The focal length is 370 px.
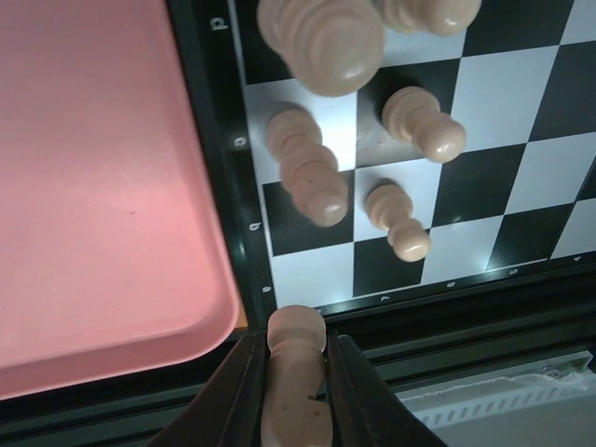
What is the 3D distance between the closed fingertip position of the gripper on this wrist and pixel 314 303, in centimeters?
6.2

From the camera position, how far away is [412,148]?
121 mm

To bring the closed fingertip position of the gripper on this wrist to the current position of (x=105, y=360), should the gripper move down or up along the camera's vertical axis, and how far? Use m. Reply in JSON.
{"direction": "down", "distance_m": 0.028}

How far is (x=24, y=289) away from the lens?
14.1 centimetres

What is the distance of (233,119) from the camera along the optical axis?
105 millimetres

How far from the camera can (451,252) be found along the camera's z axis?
0.15 meters

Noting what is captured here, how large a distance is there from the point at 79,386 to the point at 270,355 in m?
0.17

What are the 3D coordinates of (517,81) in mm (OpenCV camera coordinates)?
(70, -45, 113)

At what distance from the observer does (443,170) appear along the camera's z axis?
0.13m

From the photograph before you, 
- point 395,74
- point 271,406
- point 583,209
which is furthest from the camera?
point 583,209

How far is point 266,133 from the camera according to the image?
10.8cm

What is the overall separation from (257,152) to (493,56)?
76mm

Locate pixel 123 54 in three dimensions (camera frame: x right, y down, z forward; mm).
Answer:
(-48, -48, 100)

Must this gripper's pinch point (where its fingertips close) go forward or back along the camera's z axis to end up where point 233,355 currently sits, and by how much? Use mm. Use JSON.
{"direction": "back", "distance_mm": 18}

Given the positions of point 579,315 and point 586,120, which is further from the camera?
point 579,315

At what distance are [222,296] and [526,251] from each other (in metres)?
0.14

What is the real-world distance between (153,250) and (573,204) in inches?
6.80

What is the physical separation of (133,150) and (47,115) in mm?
25

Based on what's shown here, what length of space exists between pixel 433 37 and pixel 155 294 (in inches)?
5.46

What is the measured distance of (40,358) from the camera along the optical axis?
0.540ft

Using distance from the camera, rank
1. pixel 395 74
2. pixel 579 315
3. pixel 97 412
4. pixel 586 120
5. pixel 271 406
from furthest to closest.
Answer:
pixel 579 315 → pixel 97 412 → pixel 586 120 → pixel 395 74 → pixel 271 406

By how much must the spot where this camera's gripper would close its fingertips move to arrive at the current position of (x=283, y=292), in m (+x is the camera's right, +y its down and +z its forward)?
(-0.005, -0.007, 0.055)

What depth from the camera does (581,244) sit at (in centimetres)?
16.7

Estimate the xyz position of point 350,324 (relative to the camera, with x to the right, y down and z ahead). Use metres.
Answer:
(0.034, 0.059, 0.217)

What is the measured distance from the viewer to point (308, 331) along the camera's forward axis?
9.6cm

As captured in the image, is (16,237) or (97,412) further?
(97,412)
